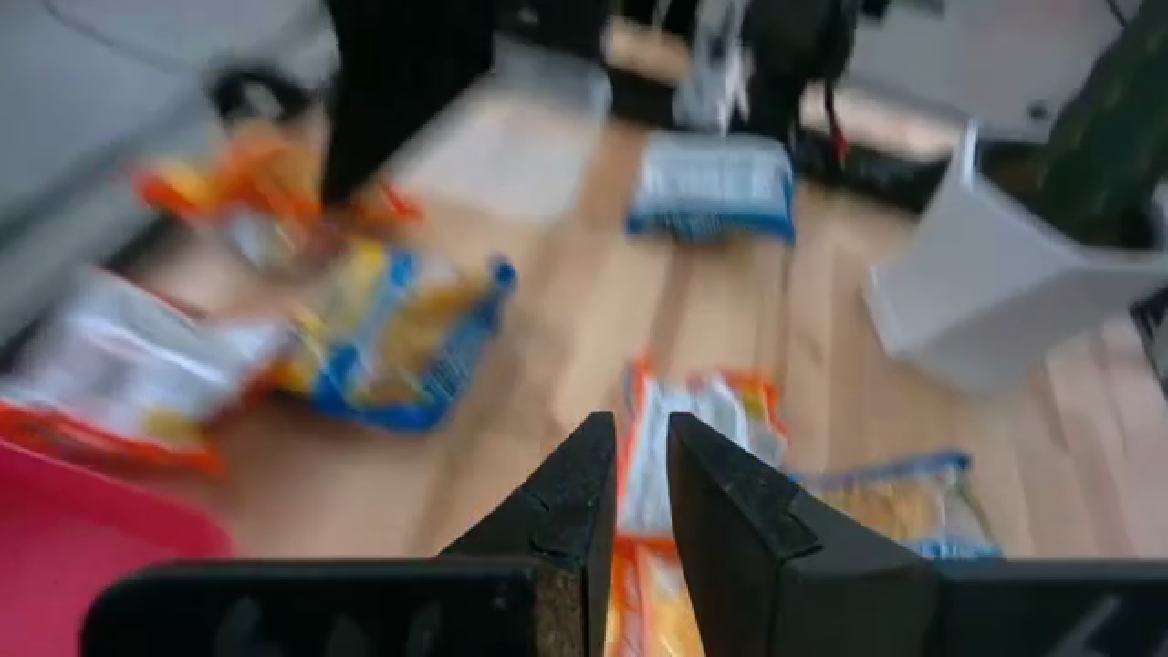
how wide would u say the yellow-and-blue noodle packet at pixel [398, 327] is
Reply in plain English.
The width across the yellow-and-blue noodle packet at pixel [398, 327] works out to 0.097 m.
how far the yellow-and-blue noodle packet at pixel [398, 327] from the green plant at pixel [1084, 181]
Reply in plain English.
A string stretched from the yellow-and-blue noodle packet at pixel [398, 327] to the green plant at pixel [1084, 181] would measure 0.398 m.
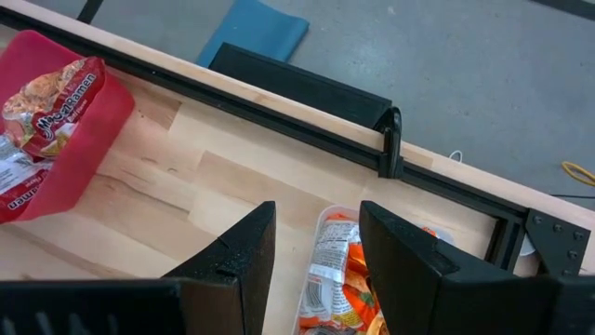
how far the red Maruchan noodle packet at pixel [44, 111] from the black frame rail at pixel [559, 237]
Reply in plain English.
A string stretched from the red Maruchan noodle packet at pixel [44, 111] to the black frame rail at pixel [559, 237] would measure 0.531 m.
